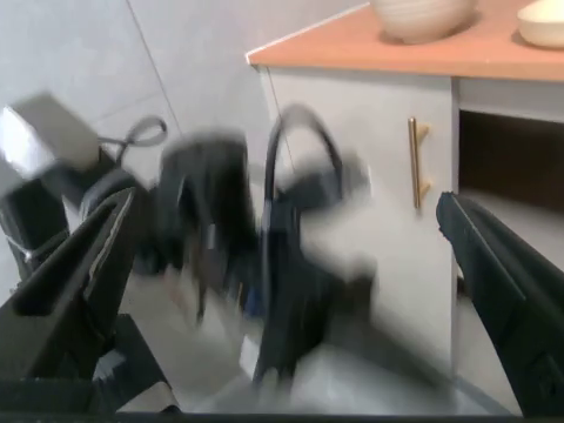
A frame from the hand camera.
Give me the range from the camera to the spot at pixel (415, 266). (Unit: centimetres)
roughly 73.6 centimetres
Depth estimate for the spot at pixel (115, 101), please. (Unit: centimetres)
roughly 65.9 centimetres
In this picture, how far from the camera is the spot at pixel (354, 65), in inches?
roughly 21.7 inches
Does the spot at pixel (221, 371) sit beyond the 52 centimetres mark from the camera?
yes
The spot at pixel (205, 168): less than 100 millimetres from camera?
no
